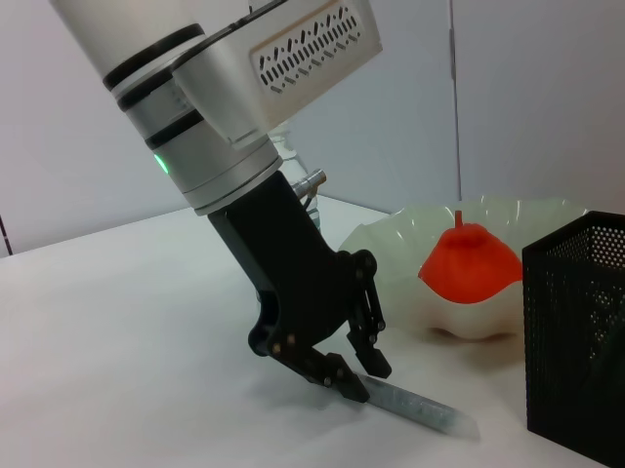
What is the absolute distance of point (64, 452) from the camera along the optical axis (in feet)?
1.199

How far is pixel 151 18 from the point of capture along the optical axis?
0.266m

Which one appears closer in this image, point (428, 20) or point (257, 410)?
point (257, 410)

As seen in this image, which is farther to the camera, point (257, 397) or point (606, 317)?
point (257, 397)

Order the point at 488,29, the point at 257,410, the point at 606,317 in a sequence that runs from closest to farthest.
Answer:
the point at 606,317, the point at 257,410, the point at 488,29

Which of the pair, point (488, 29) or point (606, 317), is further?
point (488, 29)

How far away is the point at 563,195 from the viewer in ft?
1.706

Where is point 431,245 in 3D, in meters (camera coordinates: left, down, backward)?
(-0.104, 0.009, -0.550)

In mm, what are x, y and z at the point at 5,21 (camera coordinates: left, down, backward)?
(375, -256, -712)

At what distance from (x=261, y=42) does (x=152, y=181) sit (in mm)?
659

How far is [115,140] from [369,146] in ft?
1.161

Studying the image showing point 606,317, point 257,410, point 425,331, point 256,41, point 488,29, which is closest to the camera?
point 256,41

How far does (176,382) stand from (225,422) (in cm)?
6.9

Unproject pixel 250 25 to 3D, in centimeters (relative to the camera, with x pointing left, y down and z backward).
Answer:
(2.7, -8.3, -23.6)

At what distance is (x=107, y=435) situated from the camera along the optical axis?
14.83 inches

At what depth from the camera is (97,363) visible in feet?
1.539

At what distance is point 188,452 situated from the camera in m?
0.351

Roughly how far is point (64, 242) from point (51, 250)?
0.025 meters

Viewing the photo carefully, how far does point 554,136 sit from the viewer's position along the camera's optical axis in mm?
510

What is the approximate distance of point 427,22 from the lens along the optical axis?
591 millimetres

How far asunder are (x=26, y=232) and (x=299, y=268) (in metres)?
0.605

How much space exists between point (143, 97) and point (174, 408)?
217 millimetres

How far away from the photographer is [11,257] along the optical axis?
759 millimetres
